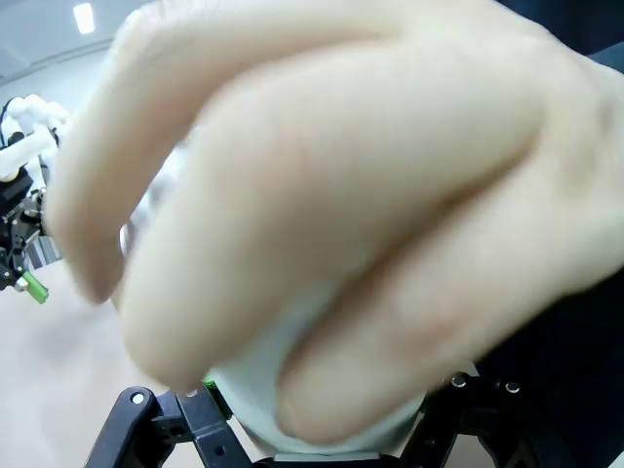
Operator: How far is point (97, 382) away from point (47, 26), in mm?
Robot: 5281 millimeters
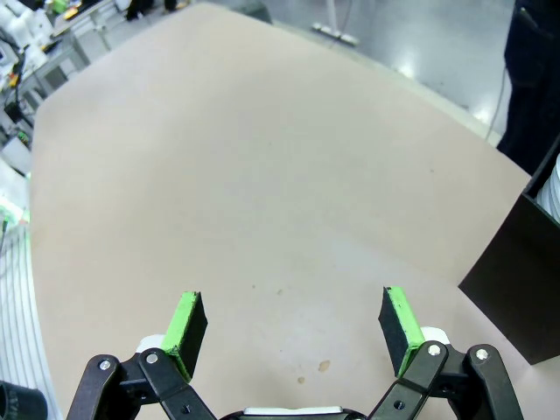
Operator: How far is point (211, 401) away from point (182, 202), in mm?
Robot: 229 millimeters
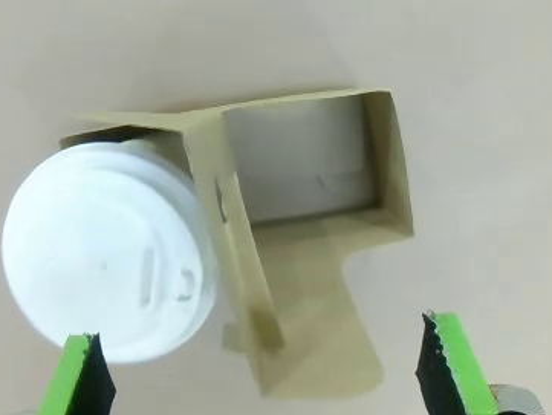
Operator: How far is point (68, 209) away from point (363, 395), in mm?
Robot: 294 millimeters
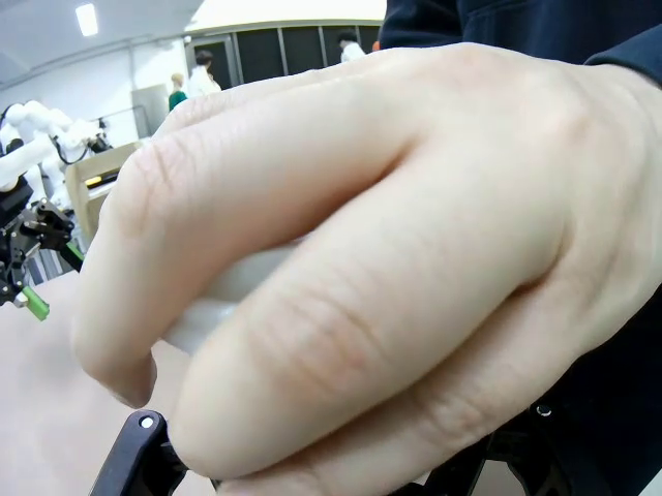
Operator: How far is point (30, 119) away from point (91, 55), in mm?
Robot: 4562 millimeters
